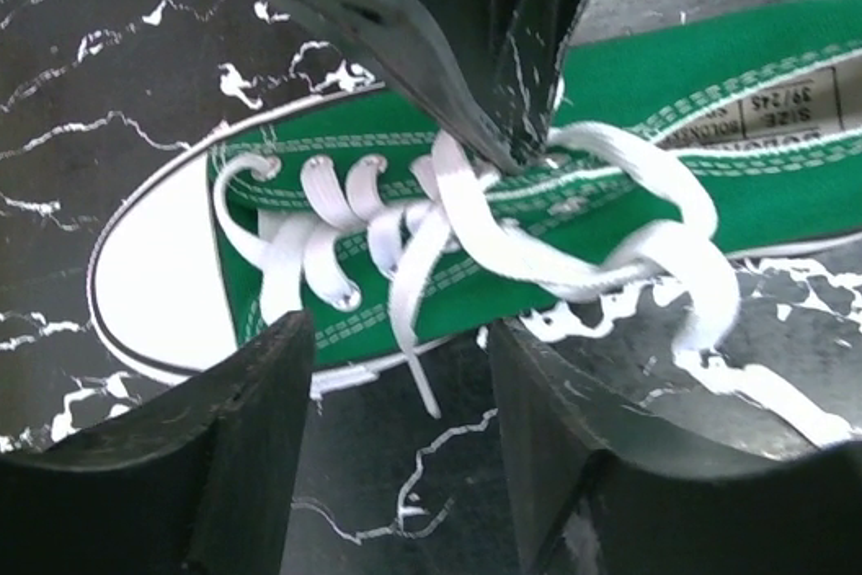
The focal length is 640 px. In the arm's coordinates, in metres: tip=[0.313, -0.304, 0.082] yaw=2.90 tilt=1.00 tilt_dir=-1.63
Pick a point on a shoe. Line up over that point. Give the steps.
Shoe: at (761, 131)
Where the gripper would land: (408, 333)
Offset right in the image ≈ 0.090 m
Offset up in the image ≈ 0.057 m
Image right, in the arm's axes = (cos(yaw), sin(yaw)) = (cos(2.90), sin(2.90)) = (-0.971, 0.239)
Image up, in the arm's axes = (-sin(yaw), cos(yaw)) = (-0.239, -0.971)
Move = offset right * image right + offset up * image up = 0.090 * (-0.971, 0.239) + 0.057 * (-0.239, -0.971) = (-0.101, -0.034) m
Goal = tip + move = (0.313, -0.304) + (-0.101, -0.034) = (0.212, -0.338) m
Distance to move = sqrt((-0.101)^2 + (-0.034)^2) = 0.107 m
Lined up before moving (within 0.02 m)? 0.107 >= 0.02, so no
